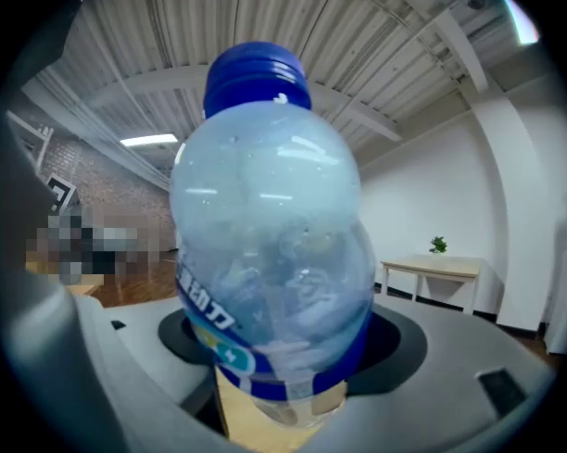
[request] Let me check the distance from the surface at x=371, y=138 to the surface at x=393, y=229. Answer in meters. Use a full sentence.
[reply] The distance from the surface at x=371, y=138 to the surface at x=393, y=229 is 1.75 meters.
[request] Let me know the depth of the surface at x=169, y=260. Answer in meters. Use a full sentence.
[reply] The scene depth at the surface at x=169, y=260 is 3.51 meters.
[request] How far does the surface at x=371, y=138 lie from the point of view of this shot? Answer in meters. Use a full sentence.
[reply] Seen from the camera, the surface at x=371, y=138 lies at a depth of 2.14 meters.
